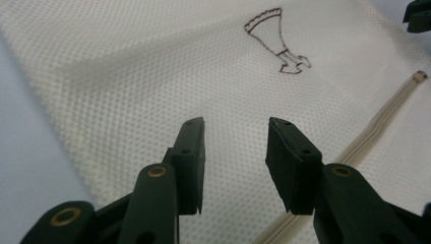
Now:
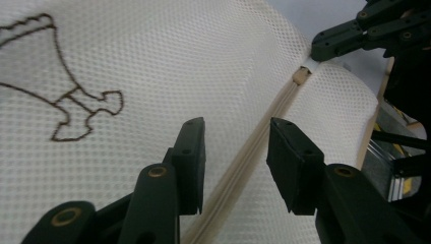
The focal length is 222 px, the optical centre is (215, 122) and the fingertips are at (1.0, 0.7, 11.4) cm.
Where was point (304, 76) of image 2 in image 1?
[422, 77]
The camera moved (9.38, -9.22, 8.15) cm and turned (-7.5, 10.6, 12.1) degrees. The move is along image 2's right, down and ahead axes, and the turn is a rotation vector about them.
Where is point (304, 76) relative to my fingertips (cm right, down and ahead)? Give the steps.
Same point in image 1: (422, 77)
Lens distortion: small
Corrected for the turn = (422, 77) rotated by (7.5, -10.6, -12.1) degrees = (348, 19)
Shift in y = 19 - 76 = -57 px
Pixels from centre = 19 - 122 = -103 px
Depth = (focal length * move down - pixels from centre * move ahead) / shift = (222 * (-9.22) - (-103) * 8.15) / (-57) = (-2046.84 - (-839.45)) / (-57) = -1207.39 / (-57) = 21.2 cm
Right of the camera = (x - centre x) * depth / focal length = (304 - 215) * 21.2 / 222 = 8.5 cm
Down from the camera = (y - centre y) * depth / focal length = (76 - 122) * 21.2 / 222 = -4.4 cm
From the fingertips = (right, down, depth) - fingertips = (8.5, -4.4, 21.2) - (1.0, 0.7, 11.4) = (7.5, -5.1, 9.8) cm
Between the fingers? no
